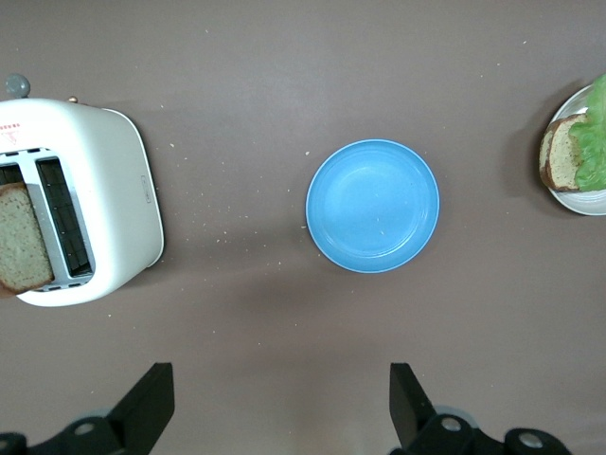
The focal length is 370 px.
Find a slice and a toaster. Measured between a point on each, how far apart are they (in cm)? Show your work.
Slice: pixel (26, 270), depth ~ 36.5 cm
Toaster: pixel (77, 154), depth ~ 37.4 cm
Gap across the image ~ 12.7 cm
Depth gap = 37.4 - 36.5 = 0.9 cm
Total distance = sqrt(gap across the image**2 + depth gap**2) = sqrt(12.7**2 + 0.9**2) = 12.7 cm
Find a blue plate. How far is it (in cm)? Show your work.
Position in the image: (373, 198)
Edge pixels: (324, 254), (419, 158)
Size in pixels = sqrt((419 - 324)**2 + (254 - 158)**2) = 135 px
Real size ~ 19.7 cm
Distance = focal length * real size / size in pixels = 370 * 19.7 / 135 = 54.0 cm
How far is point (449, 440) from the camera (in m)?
0.097
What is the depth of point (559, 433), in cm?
66.5
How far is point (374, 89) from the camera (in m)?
0.529
